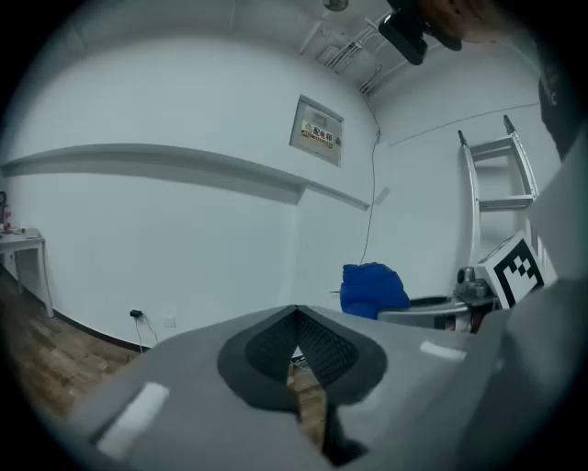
Comparing pixel (298, 340) with pixel (269, 197), the object at greater depth is pixel (269, 197).
From the viewpoint of this photo, pixel (244, 167) is 0.82 m away.
The distance separating pixel (333, 187) and pixel (269, 197) is roughly 0.48 m.
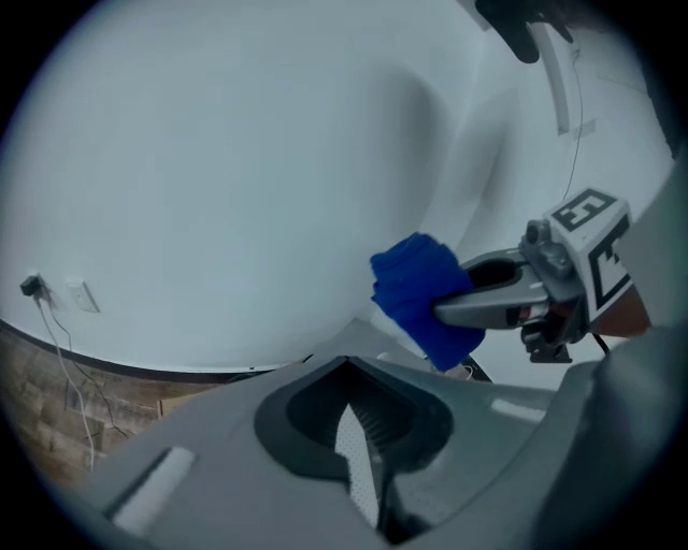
Comparing pixel (425, 153) with pixel (330, 319), the object at greater depth is pixel (330, 319).
From the viewpoint of this photo, pixel (307, 239) is 0.30 m away.
The distance separating pixel (330, 319) and pixel (357, 400) is roughly 0.36 m.
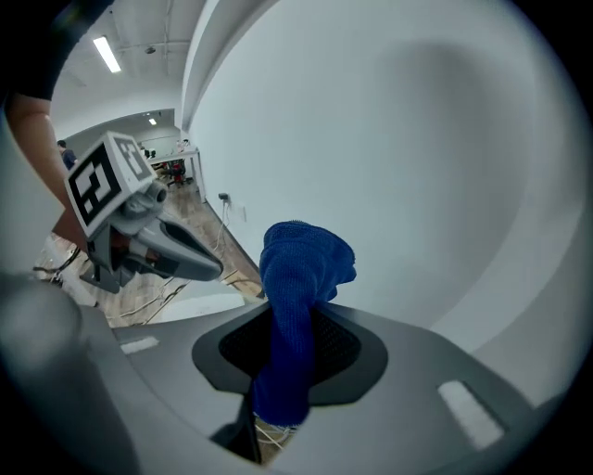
Comparing pixel (356, 209) with pixel (301, 323), the object at greater depth is pixel (356, 209).
From the viewpoint of this photo, pixel (405, 220) is 0.20 m away.
The distance separating pixel (316, 239) and pixel (405, 220) is roughly 0.19 m.
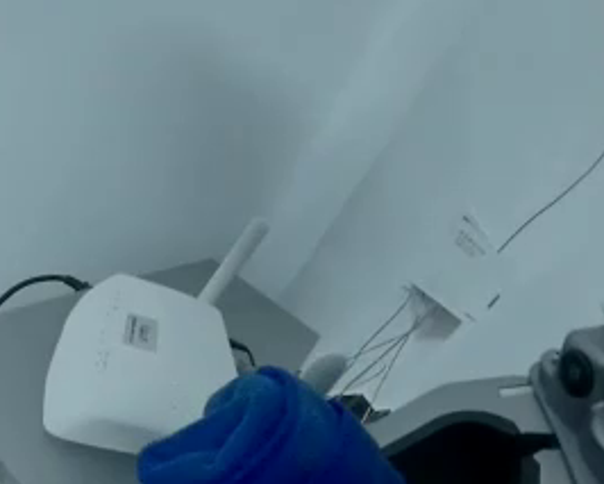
Comparing pixel (219, 39) with pixel (275, 235), the object at greater depth is pixel (275, 235).
From the viewpoint of this photo, pixel (294, 189) is 0.63 m away.
The distance separating pixel (71, 205) and pixel (307, 155) is roughly 0.39 m.
